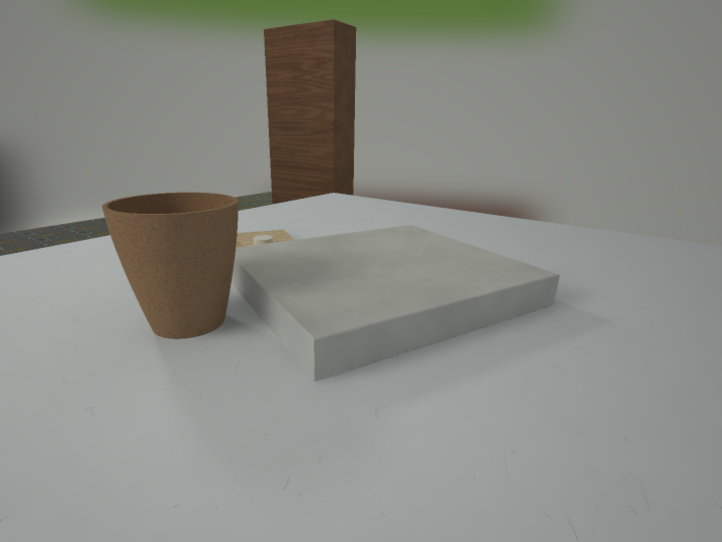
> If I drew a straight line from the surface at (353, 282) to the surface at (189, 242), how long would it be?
114 millimetres.
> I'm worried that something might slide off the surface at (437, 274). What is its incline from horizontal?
0°.
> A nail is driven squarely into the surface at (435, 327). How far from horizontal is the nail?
0°.
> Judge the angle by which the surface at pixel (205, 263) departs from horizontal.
80°.
